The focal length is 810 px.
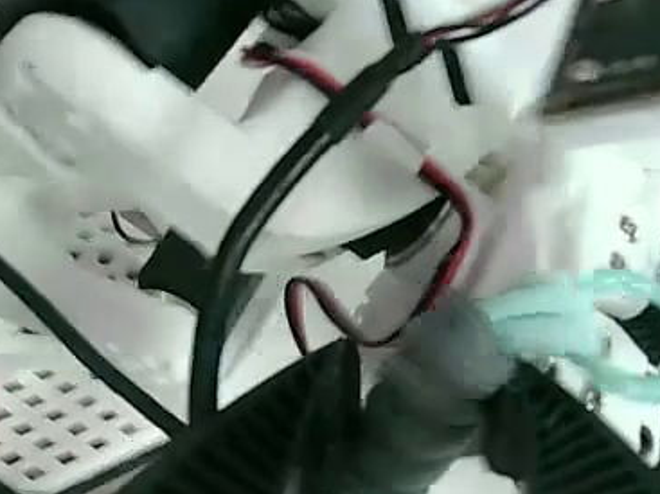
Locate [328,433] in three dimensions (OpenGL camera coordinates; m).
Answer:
(0.000, -0.027, -0.120)

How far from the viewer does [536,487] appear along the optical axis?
94 mm

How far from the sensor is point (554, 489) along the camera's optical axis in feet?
0.307

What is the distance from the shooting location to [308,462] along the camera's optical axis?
10.9 cm

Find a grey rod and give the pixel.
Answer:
[412, 441]

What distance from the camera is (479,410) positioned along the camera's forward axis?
12.0 centimetres

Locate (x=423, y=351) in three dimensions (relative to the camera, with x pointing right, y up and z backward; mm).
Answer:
(14, -16, -124)

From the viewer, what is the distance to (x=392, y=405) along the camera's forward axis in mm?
124

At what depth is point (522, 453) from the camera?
0.103 m

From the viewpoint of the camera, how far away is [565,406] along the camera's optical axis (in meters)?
0.112

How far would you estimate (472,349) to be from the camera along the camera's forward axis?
12.1cm
